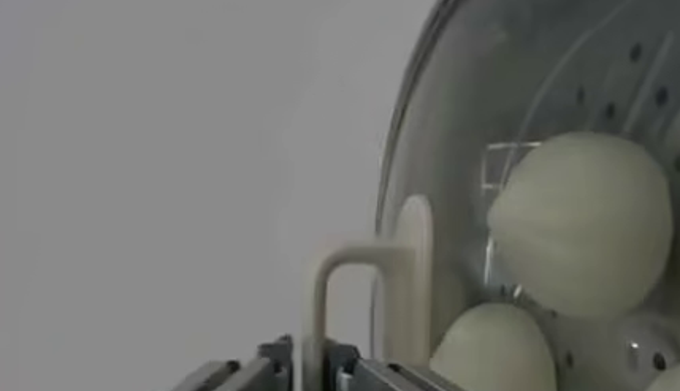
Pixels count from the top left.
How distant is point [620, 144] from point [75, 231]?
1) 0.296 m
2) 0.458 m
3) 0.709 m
2)
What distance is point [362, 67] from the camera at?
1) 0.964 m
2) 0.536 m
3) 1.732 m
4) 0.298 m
2)
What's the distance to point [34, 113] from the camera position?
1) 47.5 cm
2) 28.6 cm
1)
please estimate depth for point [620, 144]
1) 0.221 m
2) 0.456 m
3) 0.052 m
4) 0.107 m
1)
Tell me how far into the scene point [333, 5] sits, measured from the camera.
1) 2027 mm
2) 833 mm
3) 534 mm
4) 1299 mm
3)
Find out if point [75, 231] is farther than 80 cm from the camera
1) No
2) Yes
1)
